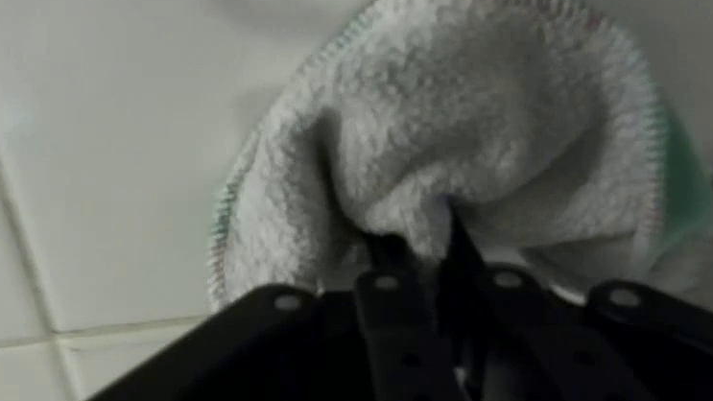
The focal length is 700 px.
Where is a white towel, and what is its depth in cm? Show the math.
Pixel: (463, 94)
Edge pixels: (241, 151), (676, 117)
Span in the image = √((676 − 241)² + (151 − 117)²) = 436 px
Real span ≈ 9.7 cm
Distance = focal length × real span ÷ span in the image = 700 × 9.7 ÷ 436 = 15.6 cm
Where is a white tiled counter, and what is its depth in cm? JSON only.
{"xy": [97, 133], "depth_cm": 14.8}
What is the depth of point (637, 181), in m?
0.155
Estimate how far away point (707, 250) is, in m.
0.188
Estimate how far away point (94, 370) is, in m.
0.194
